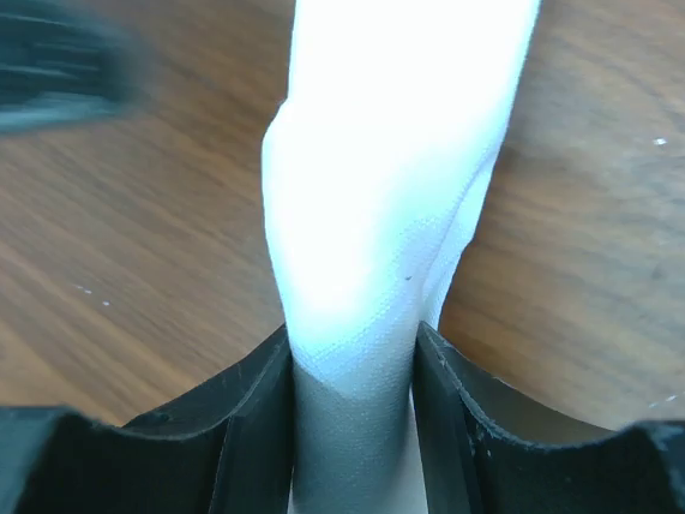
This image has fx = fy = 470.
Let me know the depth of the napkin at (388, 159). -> 109mm
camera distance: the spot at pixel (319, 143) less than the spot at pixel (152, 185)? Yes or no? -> yes
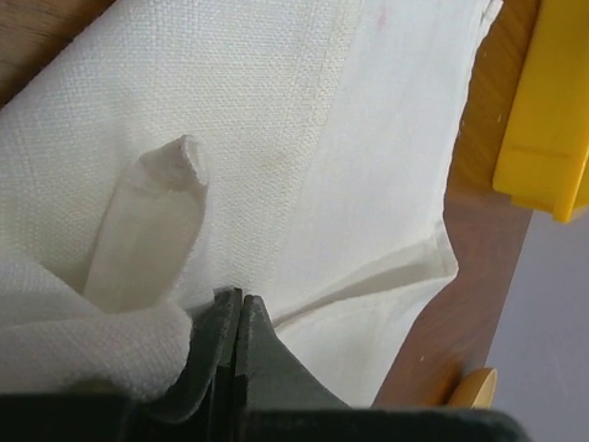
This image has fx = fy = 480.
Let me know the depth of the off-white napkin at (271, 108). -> 139mm
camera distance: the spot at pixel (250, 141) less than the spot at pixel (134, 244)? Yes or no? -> no
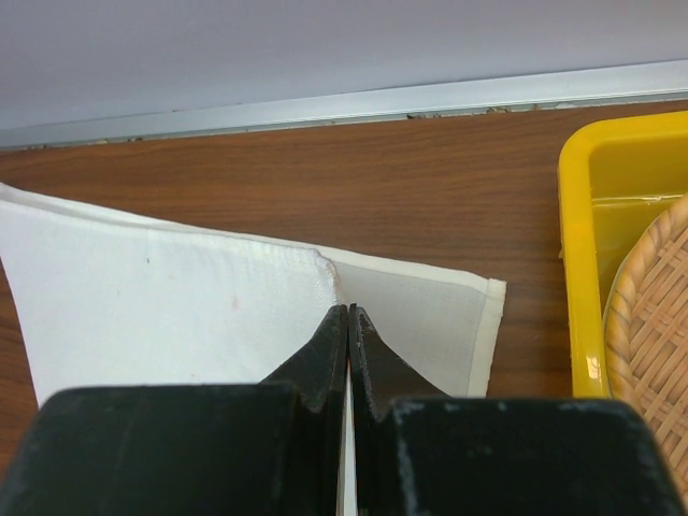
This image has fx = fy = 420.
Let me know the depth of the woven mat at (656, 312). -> 181mm
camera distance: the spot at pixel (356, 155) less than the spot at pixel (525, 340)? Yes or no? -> no
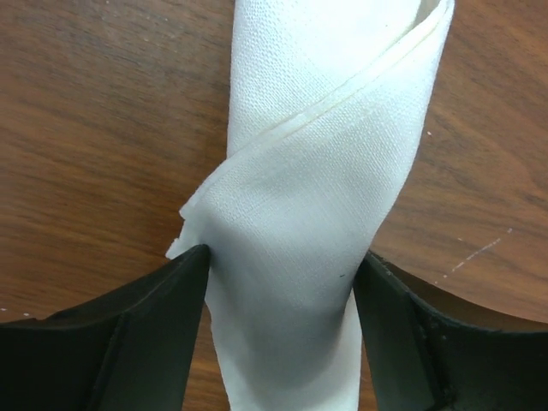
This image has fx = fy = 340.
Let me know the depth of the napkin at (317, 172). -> 111mm
